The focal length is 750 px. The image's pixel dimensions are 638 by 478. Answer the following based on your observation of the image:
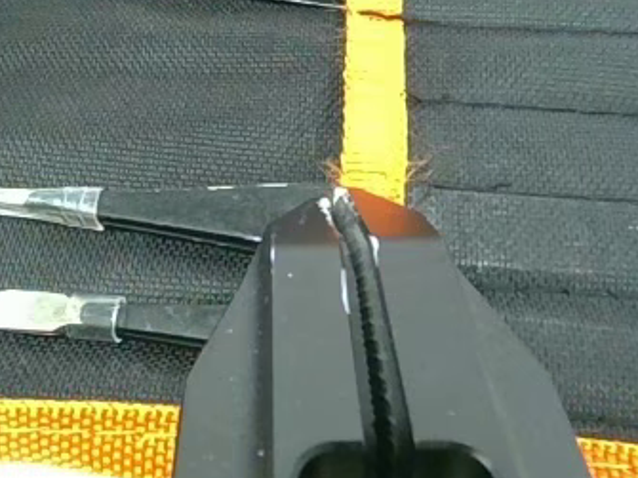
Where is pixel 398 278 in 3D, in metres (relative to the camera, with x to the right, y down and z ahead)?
(0.008, 0.004, 0.074)

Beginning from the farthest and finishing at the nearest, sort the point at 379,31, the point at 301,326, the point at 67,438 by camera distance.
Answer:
the point at 379,31 > the point at 67,438 > the point at 301,326

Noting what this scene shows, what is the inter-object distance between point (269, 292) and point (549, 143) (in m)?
0.062

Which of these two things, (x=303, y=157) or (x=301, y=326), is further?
(x=303, y=157)

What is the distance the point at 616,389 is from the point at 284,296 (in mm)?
51

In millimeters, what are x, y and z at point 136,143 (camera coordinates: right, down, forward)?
(-29, -15, 118)

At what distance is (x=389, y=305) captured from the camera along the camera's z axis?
70mm

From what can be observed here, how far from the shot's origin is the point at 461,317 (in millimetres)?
71

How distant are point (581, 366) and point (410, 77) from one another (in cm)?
5.1

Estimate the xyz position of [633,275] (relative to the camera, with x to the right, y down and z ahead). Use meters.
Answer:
(0.042, 0.005, 0.105)

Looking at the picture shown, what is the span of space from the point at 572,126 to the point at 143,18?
0.075 meters

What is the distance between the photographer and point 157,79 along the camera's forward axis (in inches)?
4.88

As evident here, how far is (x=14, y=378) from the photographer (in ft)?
0.332

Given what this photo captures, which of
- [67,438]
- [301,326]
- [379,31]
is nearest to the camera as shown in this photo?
[301,326]

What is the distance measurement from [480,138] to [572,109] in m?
0.015

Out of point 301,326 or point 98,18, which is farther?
point 98,18

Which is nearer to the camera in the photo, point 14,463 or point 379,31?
point 14,463

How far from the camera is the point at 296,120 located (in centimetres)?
11.9

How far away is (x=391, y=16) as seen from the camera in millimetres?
128

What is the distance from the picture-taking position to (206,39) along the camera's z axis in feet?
0.419

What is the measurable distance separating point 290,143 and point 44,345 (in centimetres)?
4.7

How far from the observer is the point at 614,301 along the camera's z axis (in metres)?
0.104

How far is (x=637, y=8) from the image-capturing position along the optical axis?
0.416 ft
